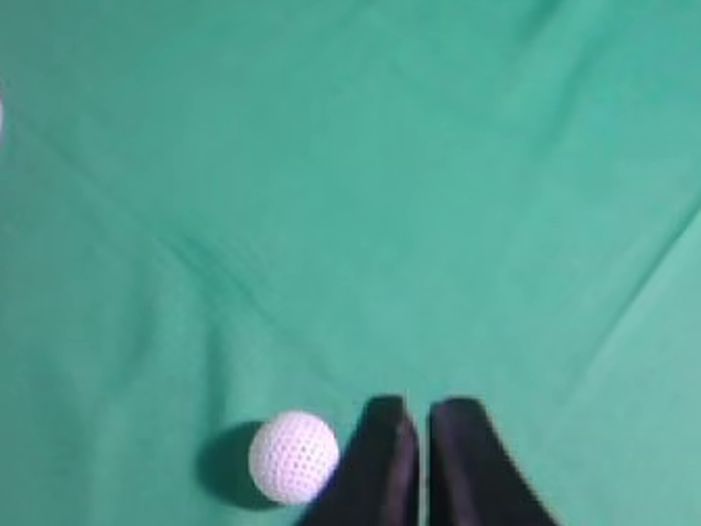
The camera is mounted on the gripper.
<question>Determine the distance from point 560,168 to point 211,378. (in meters) Just the number.</question>
<answer>0.214</answer>
<question>How far back from the lens is point 211,378 (meters)? Just the number.</question>
<answer>0.512</answer>
<question>At what distance from the camera does point 637,74 appear (meters)? Just the number.</question>
<answer>0.570</answer>
<question>how far is point 637,74 from point 230,424 in real life
(in meters) Just the number.</question>
<answer>0.295</answer>
<question>is point 301,109 closer than 0.98 m to the camera
Answer yes or no.</question>
<answer>yes</answer>
<question>In this picture, how far from the camera is point 230,424 (meters)? Just the number.</question>
<answer>0.504</answer>
<question>How much distance separates the camera from point 224,312 (meters)? Just the number.</question>
<answer>0.524</answer>
